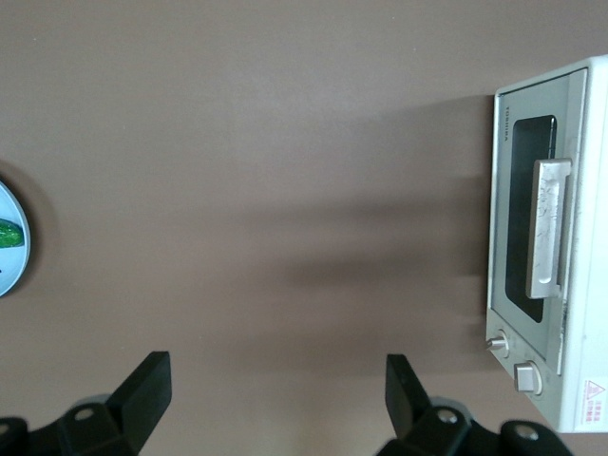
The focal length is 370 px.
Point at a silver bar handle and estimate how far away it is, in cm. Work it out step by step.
Location: (552, 173)
Opposite edges: (542, 297), (553, 158)
Apparent span = √((553 - 542)² + (297 - 158)²) = 139 px
Real span ≈ 13.5 cm
Distance from the camera = focal length × real span / apparent span = 370 × 13.5 / 139 = 35.9 cm
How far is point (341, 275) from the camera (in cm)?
55.6
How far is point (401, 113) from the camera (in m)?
0.51
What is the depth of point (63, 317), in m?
0.59
